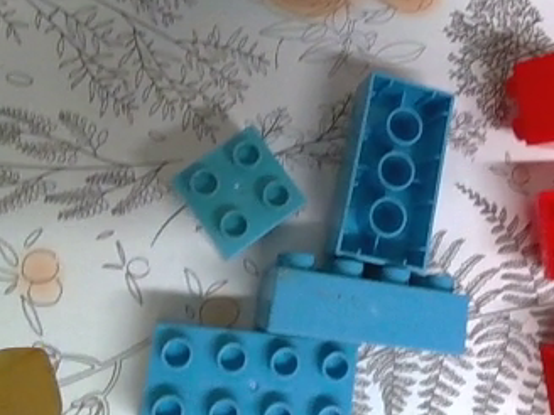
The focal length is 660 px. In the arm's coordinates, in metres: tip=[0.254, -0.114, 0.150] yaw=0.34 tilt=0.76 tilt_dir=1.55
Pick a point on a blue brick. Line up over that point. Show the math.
Blue brick: pixel (220, 383)
Spot straight below the gripper: (261, 334)
Gap right in the image ≈ -0.012 m
Gap up in the image ≈ -0.014 m
Image right, in the arm's axes = (cos(yaw), sin(yaw)) = (cos(0.34), sin(0.34)) = (0.943, 0.333)
Image up, in the arm's axes = (-sin(yaw), cos(yaw)) = (-0.333, 0.943)
Move = gap right × image right + gap up × image up = -0.012 × (0.943, 0.333) + (-0.014) × (-0.333, 0.943) = (-0.007, -0.017) m
Goal = tip + move = (0.254, -0.114) + (-0.007, -0.017) = (0.247, -0.131) m
Distance to move = √((-0.007)² + (-0.017)²) = 0.018 m
Already lined up (within 0.02 m)? 0.018 < 0.02, so yes
